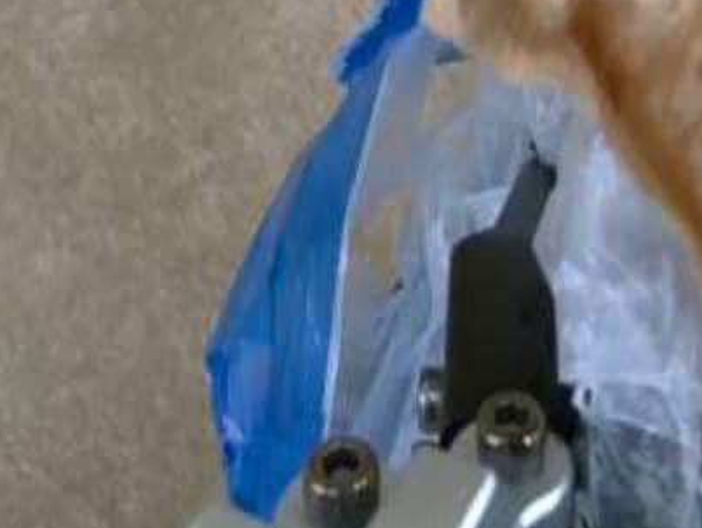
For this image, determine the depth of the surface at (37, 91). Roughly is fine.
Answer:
52 centimetres
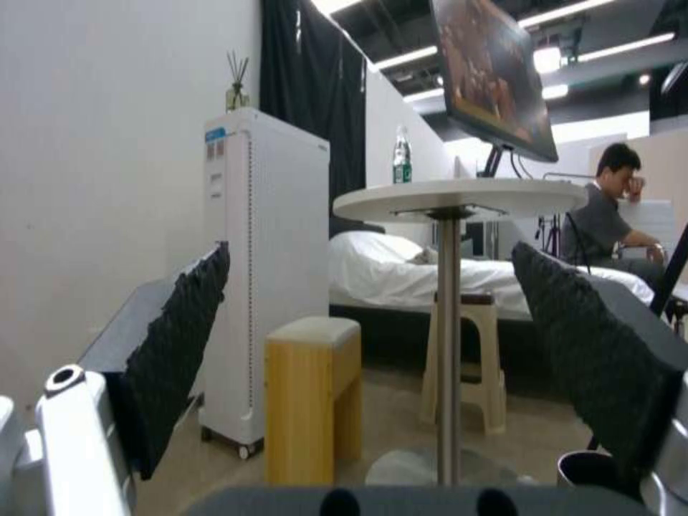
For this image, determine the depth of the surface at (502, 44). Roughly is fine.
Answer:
100 centimetres
